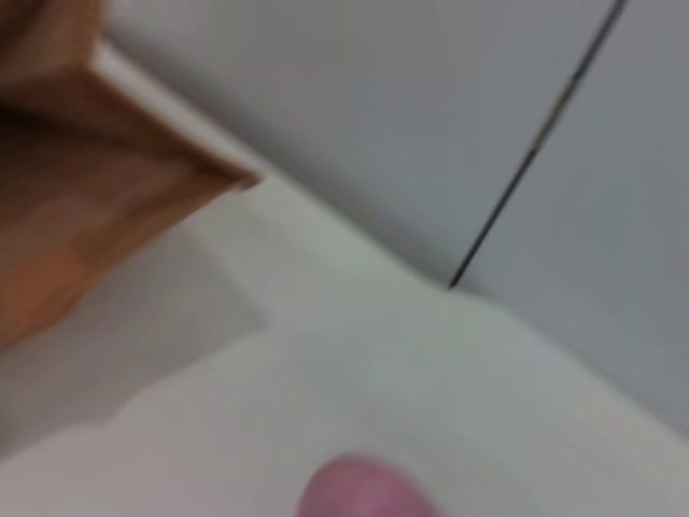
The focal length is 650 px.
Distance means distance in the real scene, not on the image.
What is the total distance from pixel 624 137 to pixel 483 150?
0.081 m

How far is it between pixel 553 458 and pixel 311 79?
283 mm

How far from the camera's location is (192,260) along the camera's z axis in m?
0.379

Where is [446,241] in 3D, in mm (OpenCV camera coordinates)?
(63, -12, 437)

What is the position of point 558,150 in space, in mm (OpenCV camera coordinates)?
(112, -59, 355)

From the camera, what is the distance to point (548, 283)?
1.311 ft

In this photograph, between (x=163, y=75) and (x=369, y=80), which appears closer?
(x=369, y=80)

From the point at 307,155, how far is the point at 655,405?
0.937ft

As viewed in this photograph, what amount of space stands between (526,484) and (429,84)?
0.755 feet

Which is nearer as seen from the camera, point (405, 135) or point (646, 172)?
point (646, 172)

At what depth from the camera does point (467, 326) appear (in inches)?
15.91

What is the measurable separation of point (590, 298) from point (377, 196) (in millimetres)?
157

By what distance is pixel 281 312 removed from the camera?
0.372m

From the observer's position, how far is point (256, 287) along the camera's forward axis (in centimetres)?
38.0

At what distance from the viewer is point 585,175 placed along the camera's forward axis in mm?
352

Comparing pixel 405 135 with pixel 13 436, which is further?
pixel 405 135

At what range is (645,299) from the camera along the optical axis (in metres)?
0.362

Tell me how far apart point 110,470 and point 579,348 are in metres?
0.276

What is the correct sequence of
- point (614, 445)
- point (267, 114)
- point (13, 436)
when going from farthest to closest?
point (267, 114)
point (614, 445)
point (13, 436)

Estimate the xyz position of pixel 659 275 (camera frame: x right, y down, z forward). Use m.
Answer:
(0.163, 0.008, 0.349)

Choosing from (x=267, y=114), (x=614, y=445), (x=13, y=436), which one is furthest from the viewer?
(x=267, y=114)

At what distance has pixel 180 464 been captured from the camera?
0.986 feet

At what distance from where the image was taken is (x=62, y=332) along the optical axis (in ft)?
1.075
